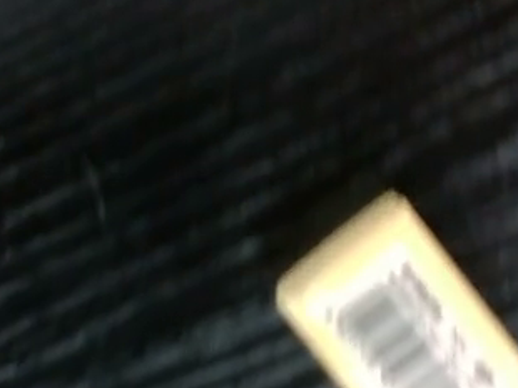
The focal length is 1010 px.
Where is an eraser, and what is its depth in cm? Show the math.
Pixel: (383, 306)
Opposite edges: (341, 387), (471, 287)
Size in pixels = sqrt((471 - 341)**2 + (387 - 287)**2) = 164 px
True size ~ 2.3 cm
Distance = focal length * true size / size in pixels = 1010 * 2.3 / 164 = 14.2 cm
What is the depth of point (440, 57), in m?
0.147
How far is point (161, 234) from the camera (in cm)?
15.4
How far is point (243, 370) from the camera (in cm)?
15.7
